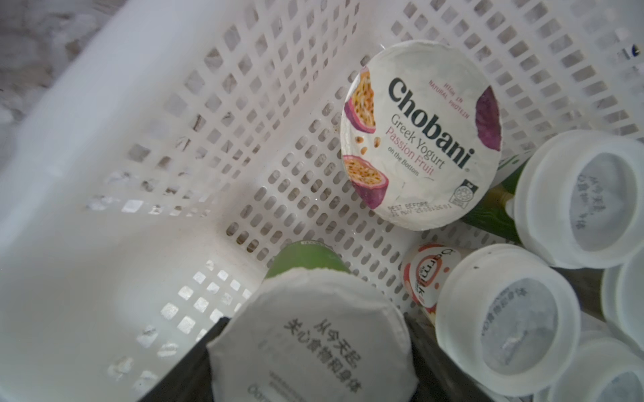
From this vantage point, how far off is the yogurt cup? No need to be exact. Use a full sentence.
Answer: The camera's distance to the yogurt cup comes out to 7 cm.
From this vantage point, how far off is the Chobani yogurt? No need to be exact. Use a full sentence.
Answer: The camera's distance to the Chobani yogurt comes out to 12 cm.
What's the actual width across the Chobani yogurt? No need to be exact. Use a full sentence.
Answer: The estimated width of the Chobani yogurt is 9 cm.
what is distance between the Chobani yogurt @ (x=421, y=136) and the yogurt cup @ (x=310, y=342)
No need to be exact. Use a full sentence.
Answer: The real-world distance between the Chobani yogurt and the yogurt cup is approximately 11 cm.
